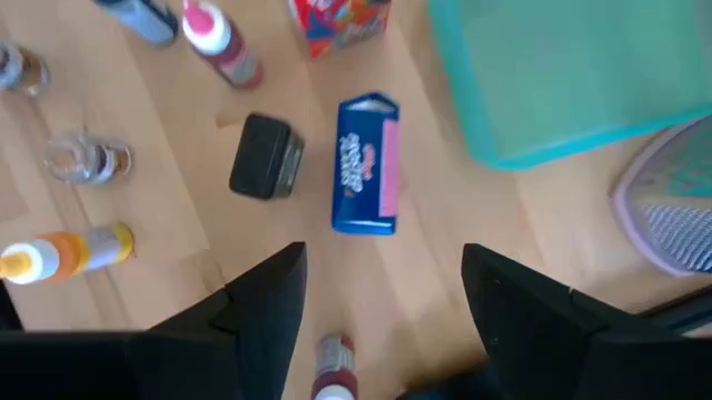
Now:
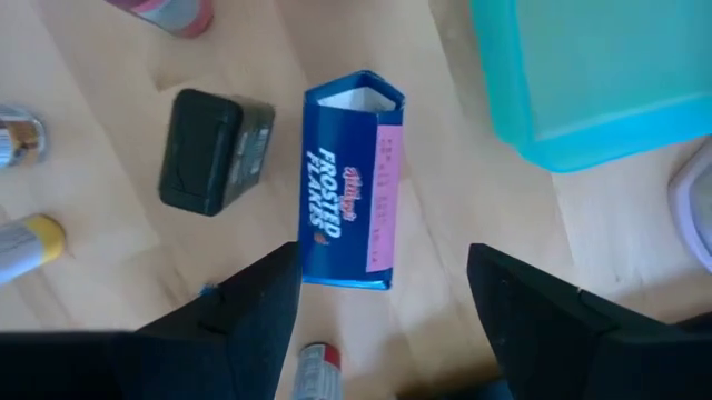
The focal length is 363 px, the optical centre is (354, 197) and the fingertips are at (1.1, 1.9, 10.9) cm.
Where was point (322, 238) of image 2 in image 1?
[349, 192]
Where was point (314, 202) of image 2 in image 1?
[344, 170]
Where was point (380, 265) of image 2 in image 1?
[387, 212]
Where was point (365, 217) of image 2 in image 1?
[378, 177]
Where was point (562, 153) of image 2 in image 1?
[516, 151]
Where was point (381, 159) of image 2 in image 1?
[386, 141]
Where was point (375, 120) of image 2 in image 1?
[382, 117]
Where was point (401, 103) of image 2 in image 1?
[398, 108]
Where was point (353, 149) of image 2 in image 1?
[369, 133]
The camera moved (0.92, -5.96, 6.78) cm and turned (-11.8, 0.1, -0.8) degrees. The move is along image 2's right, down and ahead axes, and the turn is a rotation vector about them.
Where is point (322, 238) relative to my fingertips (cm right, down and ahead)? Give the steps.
In image 1: (349, 192)
Lens distortion: small
Without the rotation = (349, 192) rotated by (11.8, -0.1, 0.8) degrees = (349, 116)
Disparity in y = 116 - 238 = -122 px
Pixels from centre = 116 - 197 = -81 px
Depth = (focal length × move down - pixels from centre × move ahead) / disparity = (363 × (-5.96) - (-81) × 6.78) / (-122) = (-2163.48 - (-549.18)) / (-122) = -1614.3 / (-122) = 13.2 cm
Right of the camera = (x - centre x) × depth / focal length = (322 - 354) × 13.2 / 363 = -1.2 cm
Down from the camera = (y - centre y) × depth / focal length = (238 - 197) × 13.2 / 363 = 1.5 cm
Offset = (right, down, depth) - fingertips = (-1.2, 1.5, 13.2) - (1.1, 1.9, 10.9) = (-2.3, -0.4, 2.3) cm
Would closing now pinch that exact spot? no
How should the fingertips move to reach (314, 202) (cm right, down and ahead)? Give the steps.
In image 1: (344, 170)
Lens distortion: small
Without the rotation = (344, 170) rotated by (11.8, -0.1, 0.8) degrees = (344, 92)
Disparity in y = 92 - 202 = -110 px
Pixels from centre = 92 - 197 = -105 px
Depth = (focal length × move down - pixels from centre × move ahead) / disparity = (363 × (-5.96) - (-105) × 6.78) / (-110) = (-2163.48 - (-711.9)) / (-110) = -1451.58 / (-110) = 13.2 cm
Right of the camera = (x - centre x) × depth / focal length = (314 - 354) × 13.2 / 363 = -1.5 cm
Down from the camera = (y - centre y) × depth / focal length = (202 - 197) × 13.2 / 363 = 0.2 cm
Offset = (right, down, depth) - fingertips = (-1.5, 0.2, 13.2) - (1.1, 1.9, 10.9) = (-2.6, -1.7, 2.3) cm
Would closing now pinch that exact spot? no
